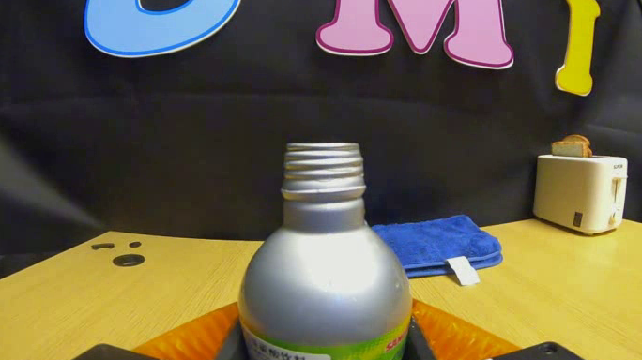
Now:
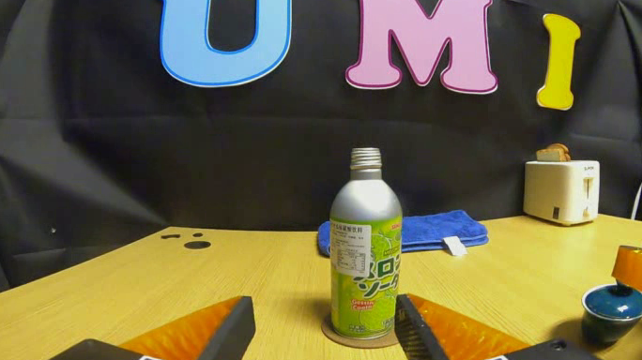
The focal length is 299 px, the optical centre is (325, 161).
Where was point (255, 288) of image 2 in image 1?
hidden
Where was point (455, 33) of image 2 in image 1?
out of view
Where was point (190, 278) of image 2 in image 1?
[103, 317]
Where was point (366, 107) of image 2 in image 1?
[344, 80]
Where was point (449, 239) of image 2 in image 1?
[454, 260]
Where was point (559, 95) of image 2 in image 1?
[579, 78]
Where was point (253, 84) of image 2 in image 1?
[191, 51]
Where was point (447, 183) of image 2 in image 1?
[447, 181]
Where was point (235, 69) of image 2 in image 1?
[168, 33]
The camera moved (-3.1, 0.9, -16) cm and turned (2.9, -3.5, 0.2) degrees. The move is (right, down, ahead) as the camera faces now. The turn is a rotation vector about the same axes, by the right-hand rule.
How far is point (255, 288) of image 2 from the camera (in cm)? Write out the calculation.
In image 1: hidden, so can't triangulate
Depth ≈ 37.0 cm
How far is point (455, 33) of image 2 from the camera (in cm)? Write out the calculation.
In image 1: out of view, so can't triangulate
Depth ≈ 56.3 cm
